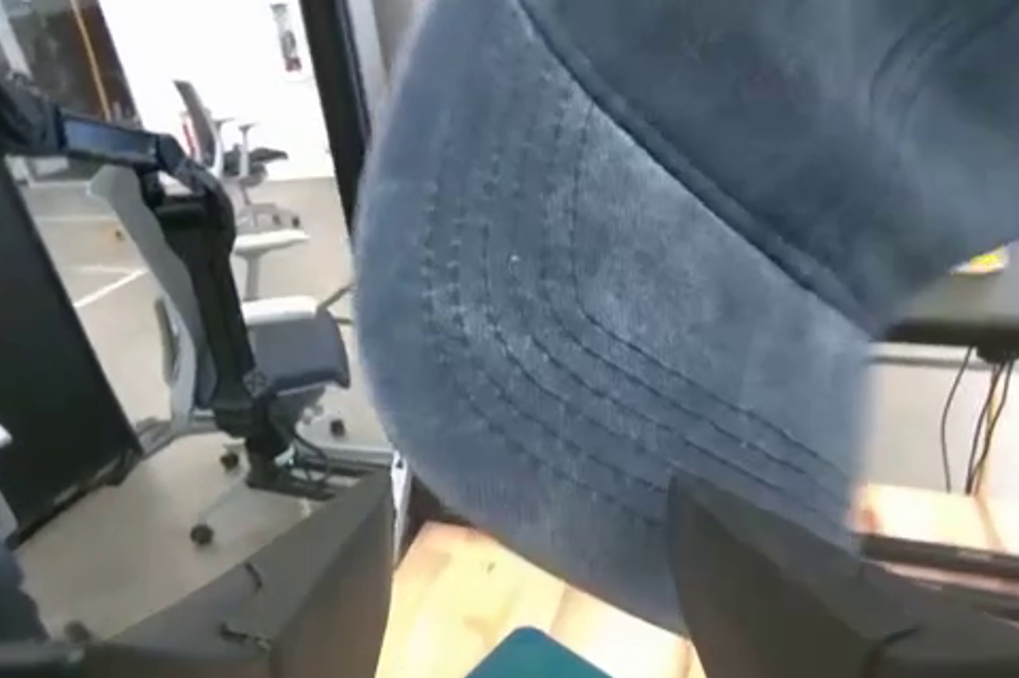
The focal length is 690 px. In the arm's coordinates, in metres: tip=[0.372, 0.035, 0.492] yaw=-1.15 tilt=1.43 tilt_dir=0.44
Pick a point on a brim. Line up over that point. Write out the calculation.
Brim: at (605, 404)
Going straight down, the gripper lands at: (537, 513)
Gap right in the image ≈ 0.013 m
Gap up in the image ≈ 0.013 m
Image right, in the arm's axes = (cos(yaw), sin(yaw)) = (cos(-1.15), sin(-1.15)) = (0.408, -0.913)
Image up, in the arm's axes = (-sin(yaw), cos(yaw)) = (0.913, 0.408)
Move = gap right × image right + gap up × image up = 0.013 × (0.408, -0.913) + 0.013 × (0.913, 0.408) = (0.017, -0.007) m
New position = tip + move = (0.372, 0.035) + (0.017, -0.007) = (0.389, 0.028) m
Distance to move = √(0.017² + (-0.007)²) = 0.018 m
Lined up before moving (within 0.02 m)? 0.018 < 0.02, so yes
